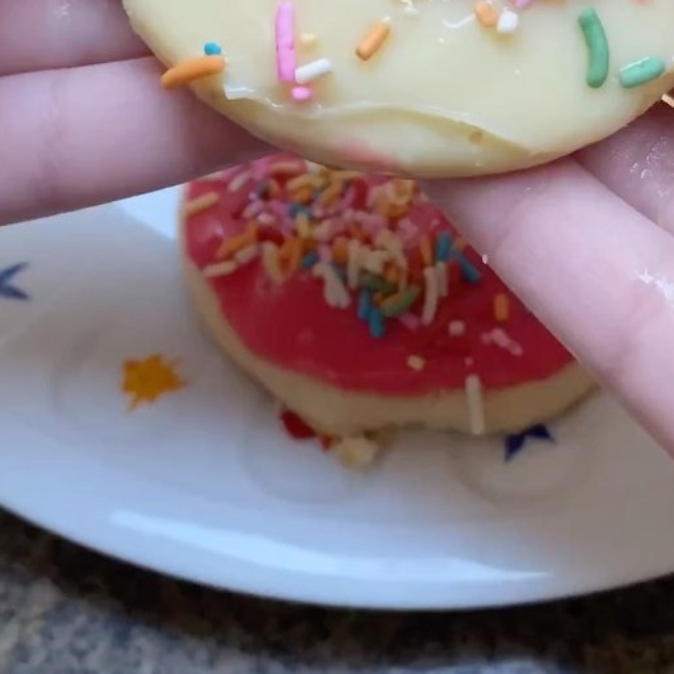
**Question:** From the viewpoint of this shot, is the red frosted cookie located at (365, 305) under 54cm away?
(A) Yes
(B) No
**Answer:** (A) Yes

**Question:** distance camera the spot at pixel (510, 95)
(A) 14cm
(B) 27cm
(C) 7cm
**Answer:** (B) 27cm

**Question:** Along the viewing direction, how far away is the spot at pixel (607, 300)?
(A) 57cm
(B) 28cm
**Answer:** (B) 28cm

**Question:** Depth reading at the spot at pixel (130, 242)?
(A) 35cm
(B) 18cm
(C) 67cm
(D) 129cm
**Answer:** (A) 35cm

